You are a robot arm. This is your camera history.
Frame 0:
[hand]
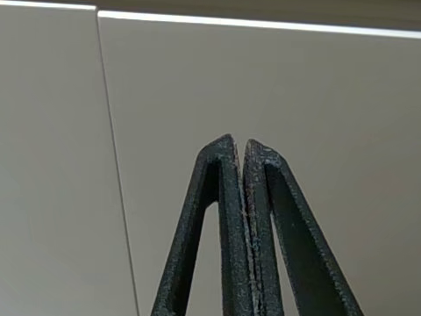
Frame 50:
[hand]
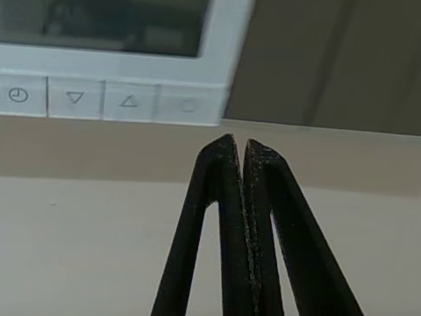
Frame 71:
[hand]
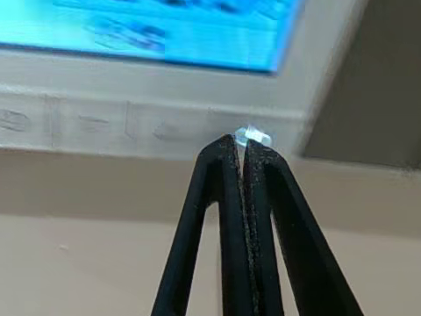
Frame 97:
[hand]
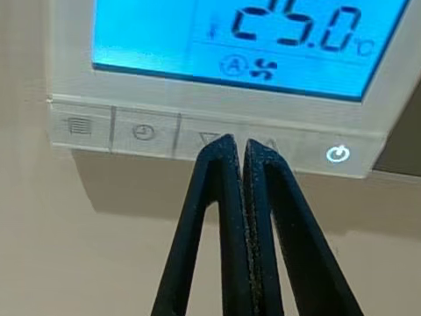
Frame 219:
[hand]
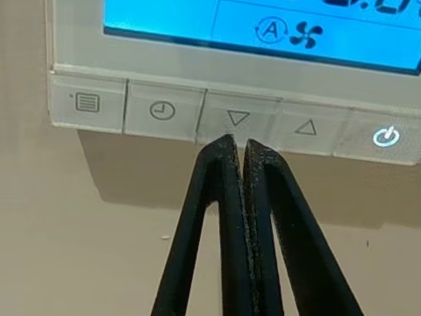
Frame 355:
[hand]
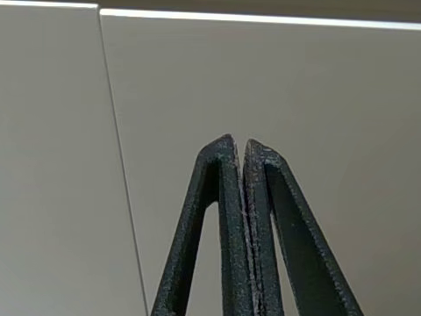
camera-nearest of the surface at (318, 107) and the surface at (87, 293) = surface at (318, 107)
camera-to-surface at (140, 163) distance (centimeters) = 36.5
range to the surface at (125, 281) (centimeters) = 46.0
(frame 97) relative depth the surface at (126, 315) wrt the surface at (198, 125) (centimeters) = 8.4
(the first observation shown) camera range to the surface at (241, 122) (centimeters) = 33.1
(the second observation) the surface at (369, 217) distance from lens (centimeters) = 24.1
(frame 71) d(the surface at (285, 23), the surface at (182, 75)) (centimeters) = 2.1
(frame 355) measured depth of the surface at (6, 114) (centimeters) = 35.1
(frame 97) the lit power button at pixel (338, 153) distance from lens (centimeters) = 14.6
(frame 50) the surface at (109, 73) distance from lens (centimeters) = 15.9
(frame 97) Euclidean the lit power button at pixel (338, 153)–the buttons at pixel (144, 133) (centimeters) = 5.0
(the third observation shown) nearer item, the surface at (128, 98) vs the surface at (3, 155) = surface at (128, 98)
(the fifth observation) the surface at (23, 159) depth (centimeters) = 14.9
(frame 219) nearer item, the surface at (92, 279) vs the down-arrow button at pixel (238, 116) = down-arrow button at pixel (238, 116)
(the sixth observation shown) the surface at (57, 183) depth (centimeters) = 38.9
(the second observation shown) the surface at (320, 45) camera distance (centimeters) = 16.7
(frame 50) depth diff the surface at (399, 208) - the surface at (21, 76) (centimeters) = 8.3
